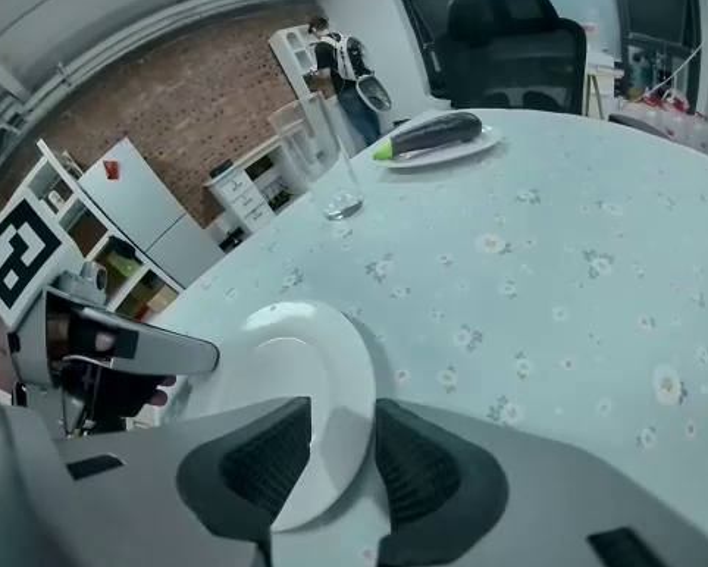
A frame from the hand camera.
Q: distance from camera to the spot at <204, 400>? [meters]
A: 0.145
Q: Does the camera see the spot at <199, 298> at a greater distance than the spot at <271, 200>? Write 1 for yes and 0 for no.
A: 0
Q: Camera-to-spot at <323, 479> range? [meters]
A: 0.085
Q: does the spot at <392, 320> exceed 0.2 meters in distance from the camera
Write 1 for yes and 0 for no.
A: 0
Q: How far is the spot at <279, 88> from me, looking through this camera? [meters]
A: 2.372
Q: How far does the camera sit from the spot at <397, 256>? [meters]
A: 0.181
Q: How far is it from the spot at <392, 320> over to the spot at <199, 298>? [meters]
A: 0.269
